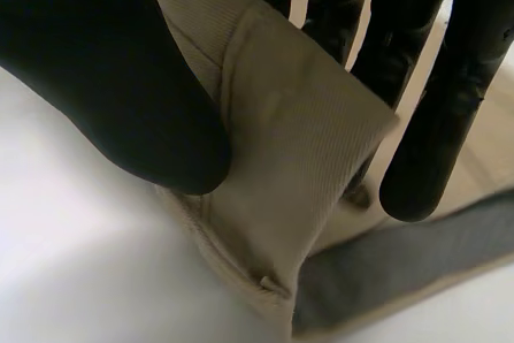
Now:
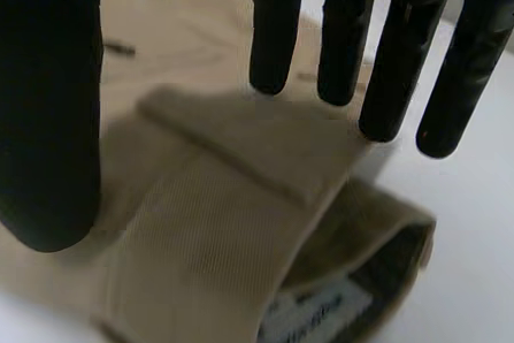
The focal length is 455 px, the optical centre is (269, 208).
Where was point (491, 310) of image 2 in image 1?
out of view
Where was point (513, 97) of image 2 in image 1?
out of view
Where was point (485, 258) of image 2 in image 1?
out of view
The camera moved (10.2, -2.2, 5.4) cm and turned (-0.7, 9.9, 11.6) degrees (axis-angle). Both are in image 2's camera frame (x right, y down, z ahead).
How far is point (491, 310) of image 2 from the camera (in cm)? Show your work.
In image 1: out of view, so can't triangulate
Depth by eye ~ 20.6 cm
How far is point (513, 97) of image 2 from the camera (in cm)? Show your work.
In image 1: out of view, so can't triangulate
Depth by eye ~ 44.7 cm
